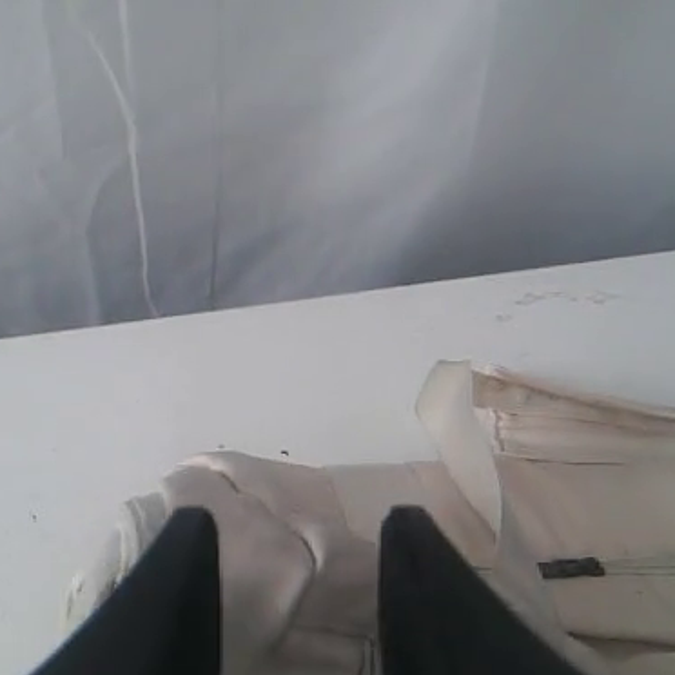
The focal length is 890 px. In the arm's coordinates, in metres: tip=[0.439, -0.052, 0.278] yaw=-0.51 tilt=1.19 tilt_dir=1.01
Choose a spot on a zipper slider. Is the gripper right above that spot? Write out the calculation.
Zipper slider: at (565, 568)
Spot straight below the gripper: below the picture
Error right in the picture: about 0.154 m
Error up in the picture: about 0.161 m
Picture right, in the arm's axes = (cos(yaw), sin(yaw)) = (cos(-0.51), sin(-0.51)) = (0.873, -0.488)
Picture up, in the arm's axes = (-sin(yaw), cos(yaw)) = (0.488, 0.873)
Move = error right * picture right + error up * picture up = 0.154 * (0.873, -0.488) + 0.161 * (0.488, 0.873) = (0.213, 0.065) m
Target = tip + move = (0.439, -0.052) + (0.213, 0.065) = (0.652, 0.013) m
Distance to move = sqrt(0.213^2 + 0.065^2) = 0.223 m
Lined up (within 0.02 m)? 0.223 >= 0.02, so no
